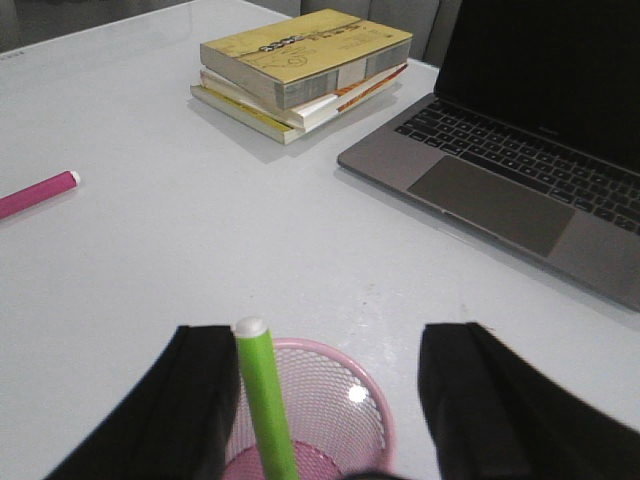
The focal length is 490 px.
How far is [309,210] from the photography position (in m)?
0.449

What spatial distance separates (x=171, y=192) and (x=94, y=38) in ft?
1.257

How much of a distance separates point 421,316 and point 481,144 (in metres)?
0.251

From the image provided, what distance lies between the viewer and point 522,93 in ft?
1.831

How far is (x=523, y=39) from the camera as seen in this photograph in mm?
536

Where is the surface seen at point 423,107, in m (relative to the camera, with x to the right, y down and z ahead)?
(0.127, -0.144, 0.590)

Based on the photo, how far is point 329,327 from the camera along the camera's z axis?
35.4cm

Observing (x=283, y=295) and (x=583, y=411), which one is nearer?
(x=583, y=411)

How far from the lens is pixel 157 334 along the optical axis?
0.340 meters

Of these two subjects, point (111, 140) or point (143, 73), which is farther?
point (143, 73)

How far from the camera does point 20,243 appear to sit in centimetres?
39.4

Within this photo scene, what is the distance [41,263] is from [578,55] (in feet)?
1.765

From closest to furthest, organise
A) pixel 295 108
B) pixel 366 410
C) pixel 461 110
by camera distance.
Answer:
1. pixel 366 410
2. pixel 295 108
3. pixel 461 110

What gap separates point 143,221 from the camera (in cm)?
42.4

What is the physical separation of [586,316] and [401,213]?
16.9 centimetres

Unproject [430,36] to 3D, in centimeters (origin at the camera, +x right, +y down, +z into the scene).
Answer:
(22.3, -37.7, 97.3)

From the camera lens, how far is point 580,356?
350mm

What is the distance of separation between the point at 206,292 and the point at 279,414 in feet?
0.567

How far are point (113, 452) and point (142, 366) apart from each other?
0.875 feet

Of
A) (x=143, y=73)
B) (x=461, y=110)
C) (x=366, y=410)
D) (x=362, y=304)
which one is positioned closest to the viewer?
(x=366, y=410)

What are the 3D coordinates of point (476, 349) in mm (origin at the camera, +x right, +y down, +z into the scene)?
(33, 25, 102)

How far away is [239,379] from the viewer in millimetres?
115
